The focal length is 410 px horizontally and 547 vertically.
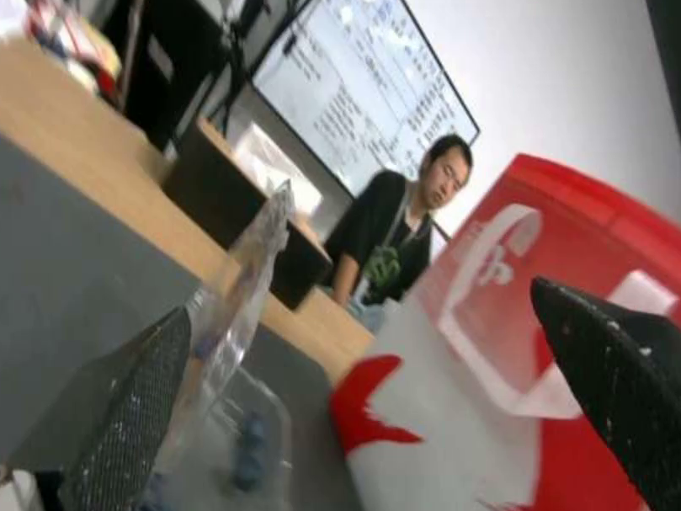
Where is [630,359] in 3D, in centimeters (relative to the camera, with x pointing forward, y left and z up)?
(8.5, -5.8, -1.6)

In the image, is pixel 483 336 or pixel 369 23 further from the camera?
pixel 369 23

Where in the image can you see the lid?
(253,258)

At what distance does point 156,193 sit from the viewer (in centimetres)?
47.9

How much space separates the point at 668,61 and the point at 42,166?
4078 millimetres

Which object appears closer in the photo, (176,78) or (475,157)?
(176,78)

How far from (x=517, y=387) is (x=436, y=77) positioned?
2645 millimetres

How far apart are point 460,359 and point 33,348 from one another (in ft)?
0.980

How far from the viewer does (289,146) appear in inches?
102.76

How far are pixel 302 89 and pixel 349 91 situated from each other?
300mm

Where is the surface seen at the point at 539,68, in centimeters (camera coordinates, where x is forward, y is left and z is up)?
(299.8, -139.9, 98.9)

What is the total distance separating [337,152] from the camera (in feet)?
8.655

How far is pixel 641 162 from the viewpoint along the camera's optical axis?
11.958 feet

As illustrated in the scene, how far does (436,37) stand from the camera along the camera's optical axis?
2656 mm

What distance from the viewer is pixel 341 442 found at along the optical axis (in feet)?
1.388

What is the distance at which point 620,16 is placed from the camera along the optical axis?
3102mm

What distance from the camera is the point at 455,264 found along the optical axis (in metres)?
0.403

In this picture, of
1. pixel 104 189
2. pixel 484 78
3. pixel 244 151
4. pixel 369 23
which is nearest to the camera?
pixel 104 189
